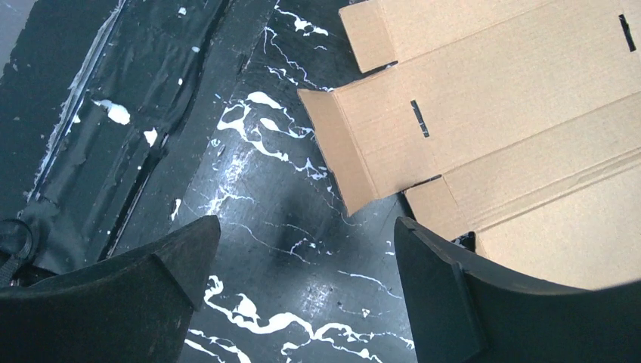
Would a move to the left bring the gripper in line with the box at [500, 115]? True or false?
false
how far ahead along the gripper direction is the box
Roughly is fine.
approx. 0.12 m
